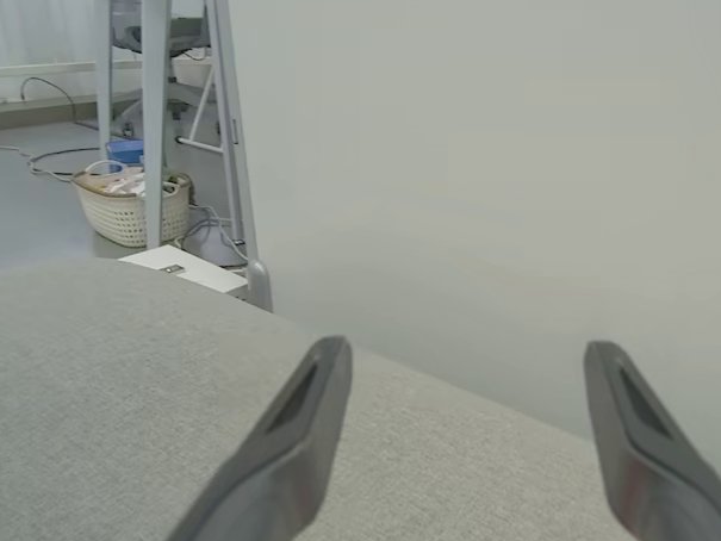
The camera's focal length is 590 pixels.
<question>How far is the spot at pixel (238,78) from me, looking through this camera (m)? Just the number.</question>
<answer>0.824</answer>
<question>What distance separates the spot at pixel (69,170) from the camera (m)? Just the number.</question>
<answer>2.391</answer>
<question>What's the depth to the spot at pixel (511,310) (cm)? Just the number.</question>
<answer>61.6</answer>
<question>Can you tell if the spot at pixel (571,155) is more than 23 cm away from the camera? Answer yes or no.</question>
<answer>Yes.</answer>
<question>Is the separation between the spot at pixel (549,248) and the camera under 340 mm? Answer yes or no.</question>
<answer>No.</answer>
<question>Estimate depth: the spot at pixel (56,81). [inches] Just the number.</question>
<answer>127.2</answer>
